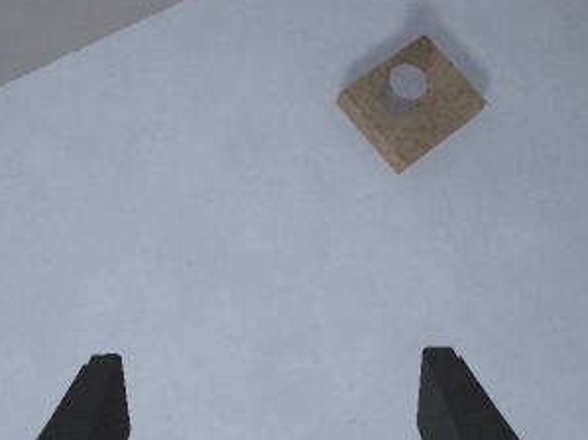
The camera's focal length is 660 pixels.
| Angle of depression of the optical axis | 67° |
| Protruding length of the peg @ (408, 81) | 0.02 m |
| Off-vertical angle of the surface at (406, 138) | 90° |
